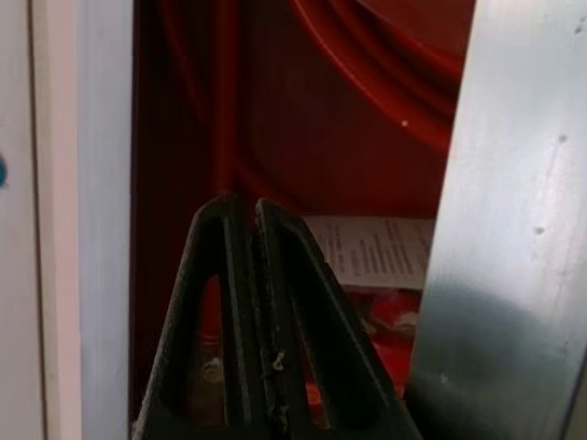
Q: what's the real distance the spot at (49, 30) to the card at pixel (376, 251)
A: ~0.344 m
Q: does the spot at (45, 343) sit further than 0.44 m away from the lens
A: yes
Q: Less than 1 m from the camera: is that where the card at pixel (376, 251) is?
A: yes
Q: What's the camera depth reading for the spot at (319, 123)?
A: ~0.623 m
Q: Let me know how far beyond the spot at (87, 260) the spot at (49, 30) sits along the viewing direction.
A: ~0.127 m
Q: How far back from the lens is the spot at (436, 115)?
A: ~0.527 m
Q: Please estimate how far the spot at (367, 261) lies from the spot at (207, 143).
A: ~0.165 m
